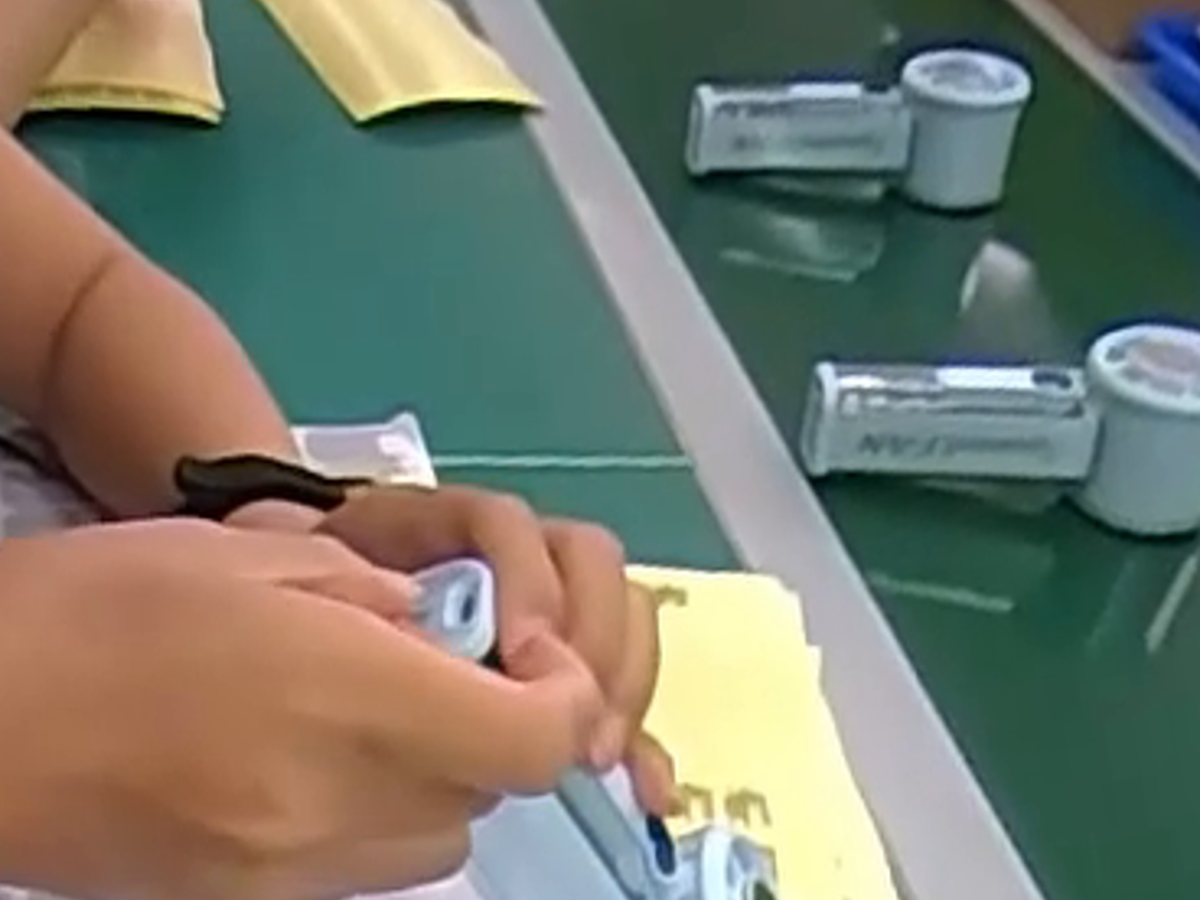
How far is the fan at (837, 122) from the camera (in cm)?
101.5
